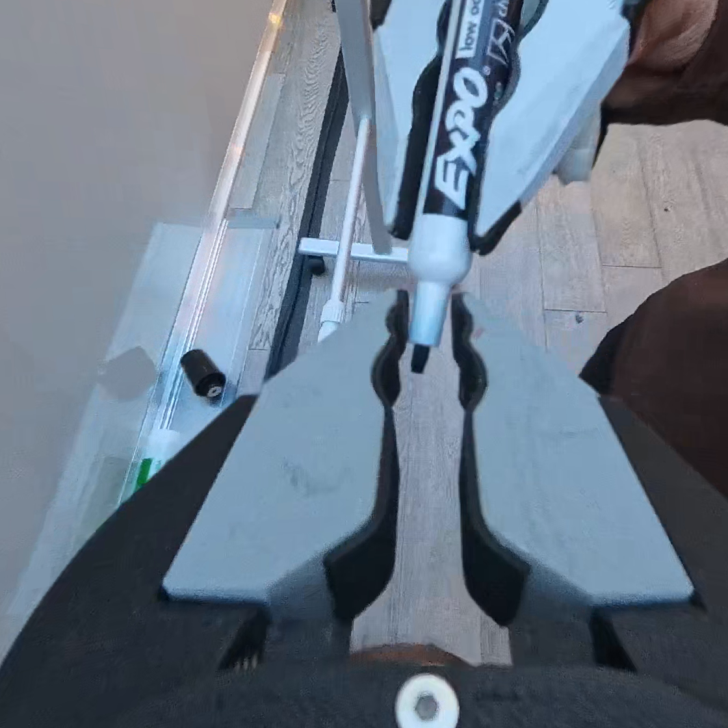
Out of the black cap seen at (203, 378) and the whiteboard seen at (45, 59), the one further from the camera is the black cap.
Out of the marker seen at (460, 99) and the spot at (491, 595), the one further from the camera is the marker seen at (460, 99).
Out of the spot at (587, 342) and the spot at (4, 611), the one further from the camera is the spot at (587, 342).
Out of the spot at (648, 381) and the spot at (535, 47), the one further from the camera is the spot at (648, 381).
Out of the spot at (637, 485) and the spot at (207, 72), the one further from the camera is the spot at (207, 72).
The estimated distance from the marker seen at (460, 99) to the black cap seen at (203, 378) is 0.223m.
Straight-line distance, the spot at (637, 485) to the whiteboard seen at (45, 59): 0.257m.
